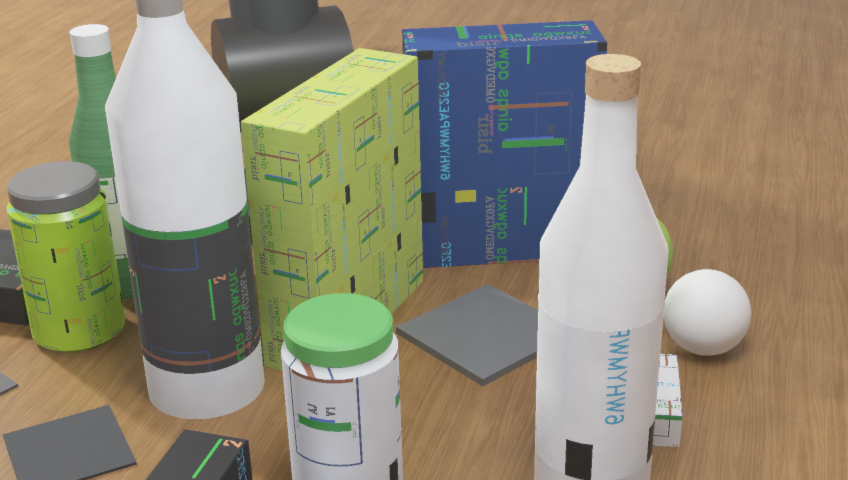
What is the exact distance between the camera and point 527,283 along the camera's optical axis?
3.518ft

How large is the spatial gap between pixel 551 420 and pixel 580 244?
4.97 inches

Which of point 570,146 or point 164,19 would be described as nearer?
point 164,19

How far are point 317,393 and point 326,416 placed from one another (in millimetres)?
17

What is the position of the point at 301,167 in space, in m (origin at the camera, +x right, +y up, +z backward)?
(-0.086, 0.051, -0.861)

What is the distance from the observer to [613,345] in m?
0.724

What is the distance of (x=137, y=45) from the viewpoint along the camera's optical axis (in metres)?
0.803

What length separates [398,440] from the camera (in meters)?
0.787

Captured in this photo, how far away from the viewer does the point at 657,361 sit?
75.4cm

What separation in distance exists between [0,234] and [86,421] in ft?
0.899

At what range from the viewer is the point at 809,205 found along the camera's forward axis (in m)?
1.195

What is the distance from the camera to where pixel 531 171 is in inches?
41.90

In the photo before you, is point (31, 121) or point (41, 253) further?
point (31, 121)

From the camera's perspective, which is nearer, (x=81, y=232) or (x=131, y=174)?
(x=131, y=174)

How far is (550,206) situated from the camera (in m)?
1.081

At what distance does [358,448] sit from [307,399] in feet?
0.150

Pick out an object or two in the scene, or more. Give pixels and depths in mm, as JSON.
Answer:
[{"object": "ball", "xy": [707, 312], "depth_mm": 926}, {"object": "box", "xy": [336, 189], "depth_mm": 903}]

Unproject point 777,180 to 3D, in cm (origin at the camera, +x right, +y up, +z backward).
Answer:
(35.7, 6.0, -124.6)
